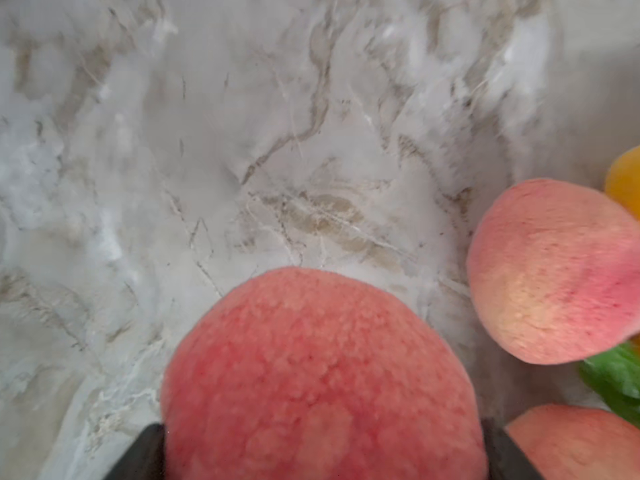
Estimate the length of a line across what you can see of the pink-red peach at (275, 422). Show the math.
Physical span: about 5.8 cm
Endpoints: (165, 422), (478, 422)
Span in the image = 478 - 165 = 313 px
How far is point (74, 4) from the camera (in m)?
0.222
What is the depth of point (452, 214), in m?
0.225
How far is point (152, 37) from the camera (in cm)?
22.3
